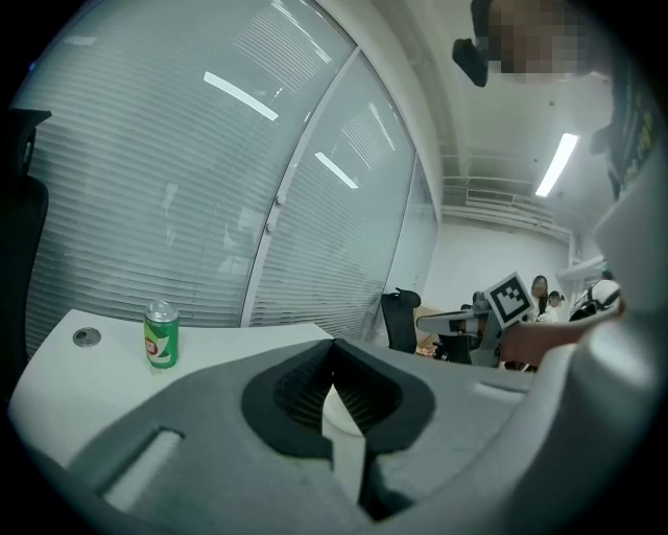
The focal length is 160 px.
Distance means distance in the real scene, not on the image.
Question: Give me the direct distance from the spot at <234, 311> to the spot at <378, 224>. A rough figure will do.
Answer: 94 cm

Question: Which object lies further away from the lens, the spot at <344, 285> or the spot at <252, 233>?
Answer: the spot at <344, 285>

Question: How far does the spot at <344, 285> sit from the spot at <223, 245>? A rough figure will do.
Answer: 64 cm

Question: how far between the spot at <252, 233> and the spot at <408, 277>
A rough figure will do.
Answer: 182 cm

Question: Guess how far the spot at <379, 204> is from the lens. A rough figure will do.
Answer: 97 cm

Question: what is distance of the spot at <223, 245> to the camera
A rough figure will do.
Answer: 40 cm

